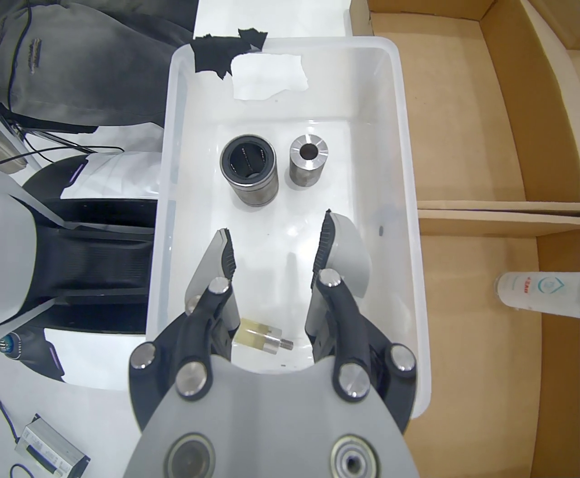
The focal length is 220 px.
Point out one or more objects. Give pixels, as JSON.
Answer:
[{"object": "linear bearing", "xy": [248, 172]}]

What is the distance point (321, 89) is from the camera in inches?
8.89

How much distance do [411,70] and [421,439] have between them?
442 millimetres

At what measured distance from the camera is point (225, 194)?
0.862 feet

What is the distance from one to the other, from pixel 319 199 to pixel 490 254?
0.21 meters

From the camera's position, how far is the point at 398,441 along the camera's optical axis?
0.05m

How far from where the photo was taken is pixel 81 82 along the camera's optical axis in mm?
380

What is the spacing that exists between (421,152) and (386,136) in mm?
109

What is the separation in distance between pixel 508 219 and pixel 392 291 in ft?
0.41

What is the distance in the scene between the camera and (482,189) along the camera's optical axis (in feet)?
0.80

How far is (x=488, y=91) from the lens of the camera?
10.32 inches

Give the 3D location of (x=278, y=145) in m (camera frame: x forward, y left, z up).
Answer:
(0.268, 0.003, 0.107)

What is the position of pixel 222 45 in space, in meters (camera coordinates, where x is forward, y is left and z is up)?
(0.179, 0.051, 0.161)

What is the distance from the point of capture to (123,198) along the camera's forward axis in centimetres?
50.1

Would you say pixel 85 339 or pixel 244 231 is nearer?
pixel 244 231

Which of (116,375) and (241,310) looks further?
(116,375)

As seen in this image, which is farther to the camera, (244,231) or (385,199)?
(244,231)

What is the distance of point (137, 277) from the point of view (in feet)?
1.81
